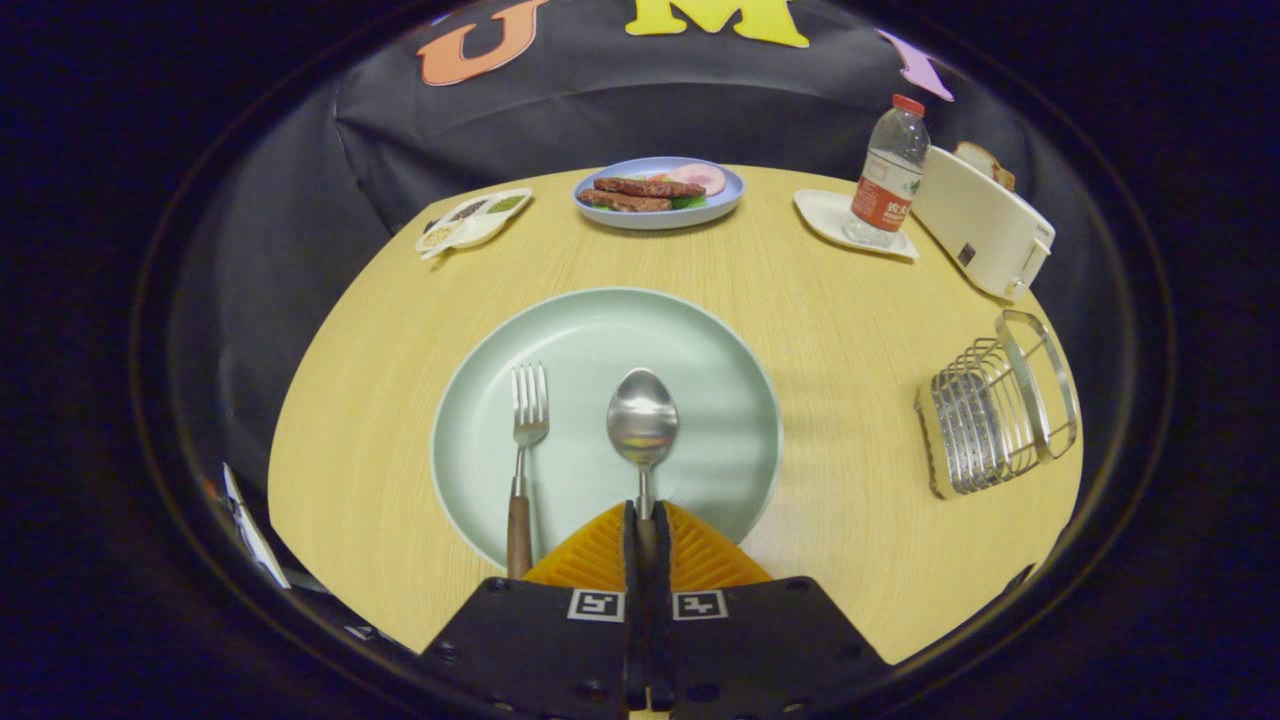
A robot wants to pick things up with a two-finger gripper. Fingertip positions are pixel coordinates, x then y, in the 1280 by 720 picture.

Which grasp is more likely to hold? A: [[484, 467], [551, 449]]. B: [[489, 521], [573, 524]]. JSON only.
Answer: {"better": "B", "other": "slips"}

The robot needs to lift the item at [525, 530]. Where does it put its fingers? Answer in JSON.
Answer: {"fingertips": [[500, 502], [552, 500]]}

